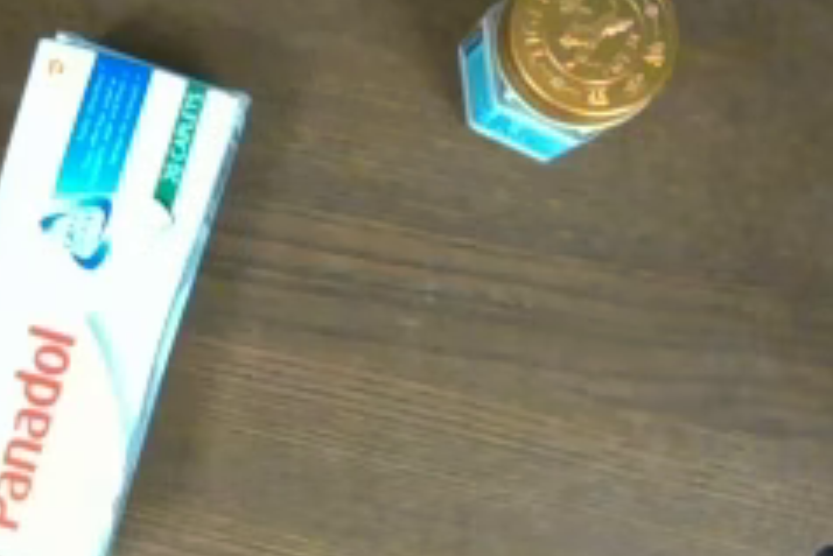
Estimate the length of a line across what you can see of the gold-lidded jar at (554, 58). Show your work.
True size ≈ 5.6 cm
Edges: (465, 106), (666, 0)
Apparent size = √((666 - 465)² + (106 - 0)²) = 227 px
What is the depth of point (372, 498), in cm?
29.2
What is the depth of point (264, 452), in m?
0.29
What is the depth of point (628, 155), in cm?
30.5
